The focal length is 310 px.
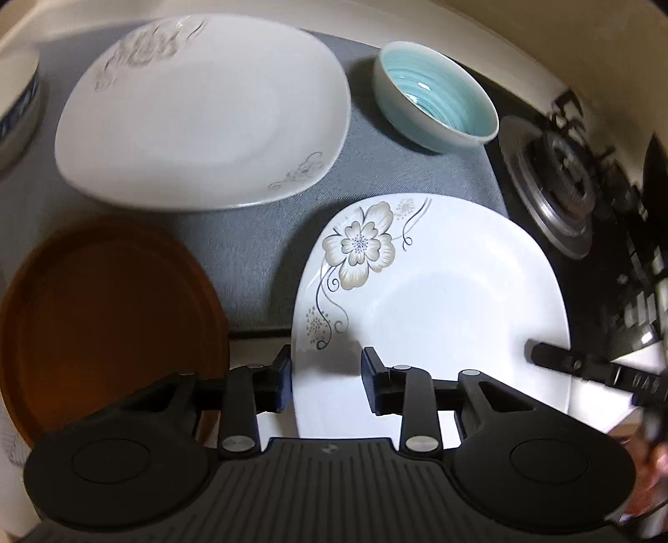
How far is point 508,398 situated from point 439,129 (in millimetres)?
185

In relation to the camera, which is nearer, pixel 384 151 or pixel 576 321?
pixel 384 151

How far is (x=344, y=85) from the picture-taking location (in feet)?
0.632

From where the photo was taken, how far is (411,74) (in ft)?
0.779

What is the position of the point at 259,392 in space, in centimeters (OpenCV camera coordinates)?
(-2.4, 3.7, 9.8)

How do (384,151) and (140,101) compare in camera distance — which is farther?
(384,151)

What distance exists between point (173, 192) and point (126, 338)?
82 mm

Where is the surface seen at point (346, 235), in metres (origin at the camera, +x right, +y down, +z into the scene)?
(0.008, -0.024, 0.163)

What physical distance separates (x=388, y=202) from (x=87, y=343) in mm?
186

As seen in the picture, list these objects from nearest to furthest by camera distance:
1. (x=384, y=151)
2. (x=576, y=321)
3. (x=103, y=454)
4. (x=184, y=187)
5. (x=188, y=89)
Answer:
1. (x=103, y=454)
2. (x=184, y=187)
3. (x=188, y=89)
4. (x=384, y=151)
5. (x=576, y=321)

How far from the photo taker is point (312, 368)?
0.467 ft

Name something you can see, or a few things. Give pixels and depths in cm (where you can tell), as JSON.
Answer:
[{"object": "gas burner", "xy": [563, 176], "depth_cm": 26.5}, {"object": "white flower-pattern plate", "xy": [439, 301], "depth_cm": 18.5}, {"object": "brown plate", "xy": [104, 317], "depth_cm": 13.6}, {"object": "grey mat", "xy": [250, 242], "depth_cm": 17.4}, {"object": "larger white flower plate", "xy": [200, 109], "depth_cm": 17.9}, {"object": "blue-patterned white bowl", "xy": [16, 104]}]

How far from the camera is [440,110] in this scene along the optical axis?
10.19 inches

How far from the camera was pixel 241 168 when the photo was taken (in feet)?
0.568

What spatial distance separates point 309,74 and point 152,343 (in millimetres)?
211

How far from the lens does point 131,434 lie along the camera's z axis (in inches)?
2.16

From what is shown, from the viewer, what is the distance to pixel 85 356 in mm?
127

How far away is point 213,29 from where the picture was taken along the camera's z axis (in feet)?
0.607
